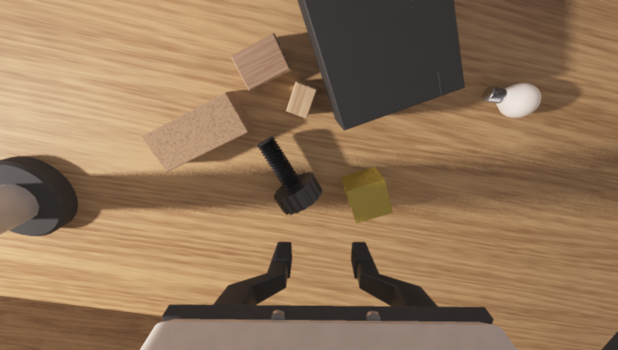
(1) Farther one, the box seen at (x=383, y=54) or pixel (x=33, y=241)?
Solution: Pixel (x=33, y=241)
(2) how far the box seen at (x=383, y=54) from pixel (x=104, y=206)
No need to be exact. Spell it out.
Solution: Thirty-four centimetres
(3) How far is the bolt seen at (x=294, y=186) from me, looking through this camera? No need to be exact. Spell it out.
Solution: Twenty-five centimetres
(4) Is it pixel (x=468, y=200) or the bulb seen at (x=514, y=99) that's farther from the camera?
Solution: Pixel (x=468, y=200)
